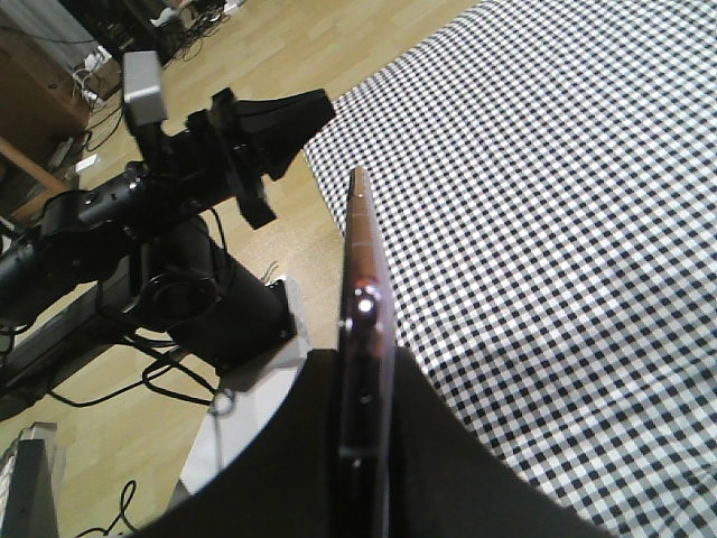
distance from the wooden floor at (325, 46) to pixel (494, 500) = 106.2 inches
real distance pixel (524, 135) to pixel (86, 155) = 110.6 inches
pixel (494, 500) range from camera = 2.6 inches
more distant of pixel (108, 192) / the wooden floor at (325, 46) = the wooden floor at (325, 46)
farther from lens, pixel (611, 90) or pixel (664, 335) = pixel (611, 90)
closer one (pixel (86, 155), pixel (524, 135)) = pixel (524, 135)
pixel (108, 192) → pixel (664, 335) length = 24.5 inches
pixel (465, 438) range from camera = 3.3 inches
